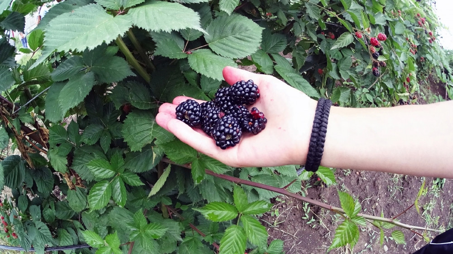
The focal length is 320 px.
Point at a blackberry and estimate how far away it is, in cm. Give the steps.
Position in the image: (227, 132)
Endpoints: (223, 148), (230, 116)
Size in pixels = sqrt((230 - 223)^2 + (148 - 116)^2) = 33 px
Physical size: about 3.2 cm
Distance from the camera = focal length * physical size / size in pixels = 320 * 3.2 / 33 = 31.0 cm
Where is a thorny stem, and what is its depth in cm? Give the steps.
Position in the image: (302, 198)
Endpoints: (164, 160), (438, 230)
Size in pixels = sqrt((438 - 164)^2 + (230 - 160)^2) = 283 px
Physical size: about 24.6 cm
Distance from the camera = focal length * physical size / size in pixels = 320 * 24.6 / 283 = 27.8 cm
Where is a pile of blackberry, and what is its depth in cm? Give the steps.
Position in the image: (226, 114)
Endpoints: (178, 119), (262, 112)
Size in pixels = sqrt((262 - 178)^2 + (119 - 112)^2) = 84 px
Physical size: about 8.6 cm
Distance from the camera = focal length * physical size / size in pixels = 320 * 8.6 / 84 = 32.8 cm
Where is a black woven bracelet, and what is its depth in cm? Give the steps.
Position in the image: (318, 135)
Endpoints: (311, 170), (325, 99)
Size in pixels = sqrt((325 - 311)^2 + (170 - 99)^2) = 72 px
Physical size: about 6.2 cm
Distance from the camera = focal length * physical size / size in pixels = 320 * 6.2 / 72 = 27.6 cm
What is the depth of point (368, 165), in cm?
26.6
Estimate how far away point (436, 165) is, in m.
0.252
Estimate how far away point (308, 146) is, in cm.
27.7
